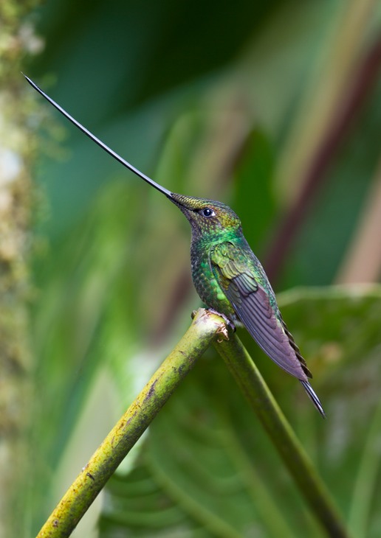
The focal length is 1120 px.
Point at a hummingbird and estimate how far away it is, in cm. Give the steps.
Position in the image: (227, 271)
Edges: (23, 74), (324, 416)
Apparent size = sqrt((324 - 23)^2 + (416 - 74)^2) = 456 px
Actual size ≈ 20.0 cm
Depth = focal length * actual size / apparent size = 1120 * 20.0 / 456 = 49.1 cm
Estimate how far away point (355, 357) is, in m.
0.622
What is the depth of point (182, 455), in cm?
63.2
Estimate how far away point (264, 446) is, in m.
0.635
